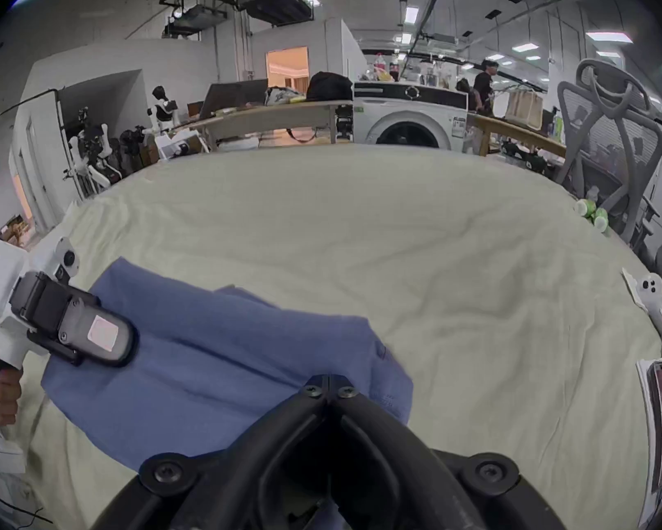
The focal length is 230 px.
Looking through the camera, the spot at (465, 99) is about 84.4 cm away.
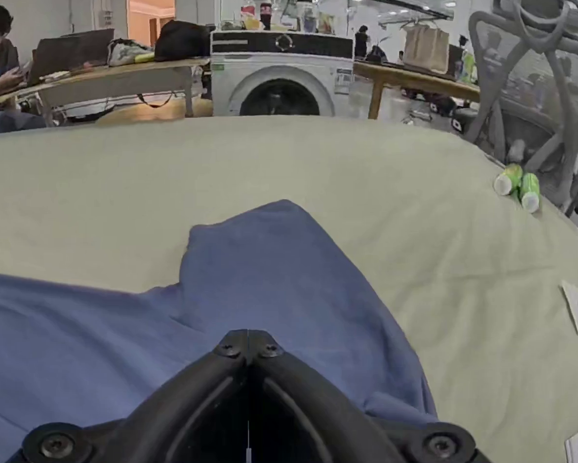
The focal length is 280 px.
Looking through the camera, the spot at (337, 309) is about 22.5 cm away.
